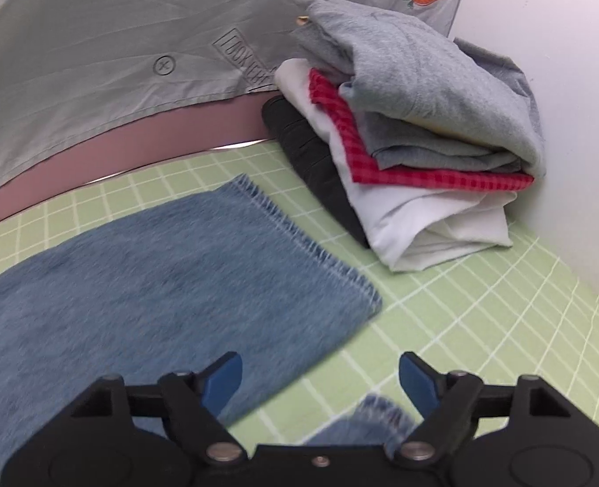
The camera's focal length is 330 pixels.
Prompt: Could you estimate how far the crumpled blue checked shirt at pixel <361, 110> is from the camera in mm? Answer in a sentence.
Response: I can't see the crumpled blue checked shirt here.

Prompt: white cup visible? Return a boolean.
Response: False

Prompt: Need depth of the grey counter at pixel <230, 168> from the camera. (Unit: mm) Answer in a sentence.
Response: I can't see the grey counter here.

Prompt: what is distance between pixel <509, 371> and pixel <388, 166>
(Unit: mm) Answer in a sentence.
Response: They're about 214mm apart.

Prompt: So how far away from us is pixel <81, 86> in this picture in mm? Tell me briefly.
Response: 293mm or so.

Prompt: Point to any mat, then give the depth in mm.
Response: <493, 322>, 273mm

